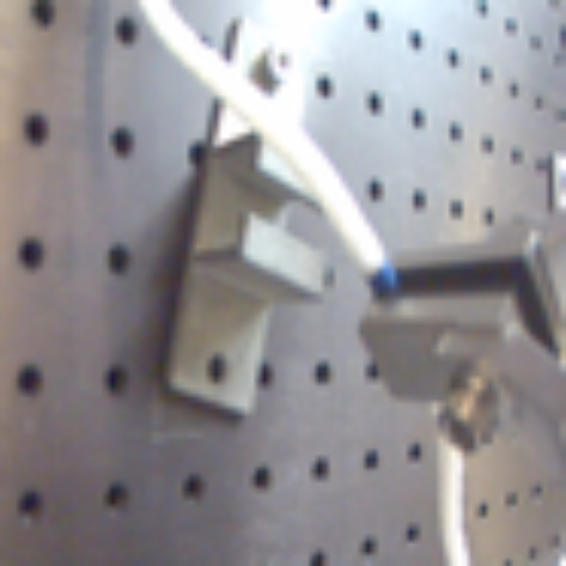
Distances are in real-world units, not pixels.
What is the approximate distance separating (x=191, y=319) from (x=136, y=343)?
0.016 m

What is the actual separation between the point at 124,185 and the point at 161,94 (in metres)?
0.023

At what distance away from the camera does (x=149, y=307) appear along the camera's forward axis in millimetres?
174

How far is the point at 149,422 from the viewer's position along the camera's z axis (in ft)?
0.568

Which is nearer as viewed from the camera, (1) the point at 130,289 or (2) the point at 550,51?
(1) the point at 130,289

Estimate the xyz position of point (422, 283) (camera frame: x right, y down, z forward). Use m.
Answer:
(0.030, 0.000, 0.134)

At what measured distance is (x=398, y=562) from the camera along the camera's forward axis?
235 mm

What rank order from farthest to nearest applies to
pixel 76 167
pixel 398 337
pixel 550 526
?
pixel 550 526 > pixel 76 167 > pixel 398 337

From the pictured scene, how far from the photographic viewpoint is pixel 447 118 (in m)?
0.257

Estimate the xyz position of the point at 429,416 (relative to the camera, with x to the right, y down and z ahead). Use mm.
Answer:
(58, 39, 246)

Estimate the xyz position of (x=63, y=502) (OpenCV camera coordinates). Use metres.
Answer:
(-0.057, 0.043, 0.157)

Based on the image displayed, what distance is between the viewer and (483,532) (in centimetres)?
27.1

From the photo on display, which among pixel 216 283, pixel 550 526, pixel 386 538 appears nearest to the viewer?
pixel 216 283

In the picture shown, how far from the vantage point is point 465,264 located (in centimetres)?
12.3

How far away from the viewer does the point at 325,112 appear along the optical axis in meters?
0.216

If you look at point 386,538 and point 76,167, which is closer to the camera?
point 76,167

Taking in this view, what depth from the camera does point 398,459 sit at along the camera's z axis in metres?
0.235

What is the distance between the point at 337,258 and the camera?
21.7 centimetres

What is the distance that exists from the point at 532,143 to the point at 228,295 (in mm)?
190

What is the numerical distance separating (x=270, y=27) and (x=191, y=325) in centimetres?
7.9

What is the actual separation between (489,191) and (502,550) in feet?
0.413

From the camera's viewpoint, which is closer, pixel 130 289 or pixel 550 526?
pixel 130 289

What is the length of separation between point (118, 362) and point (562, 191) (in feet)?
0.804
